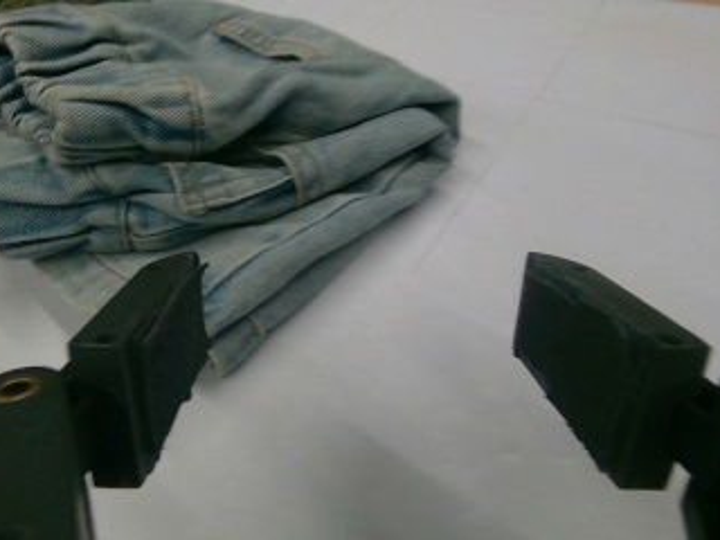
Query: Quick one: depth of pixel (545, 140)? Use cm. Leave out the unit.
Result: 23.2
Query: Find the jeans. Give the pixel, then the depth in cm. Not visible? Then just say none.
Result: (183, 124), 15.5cm
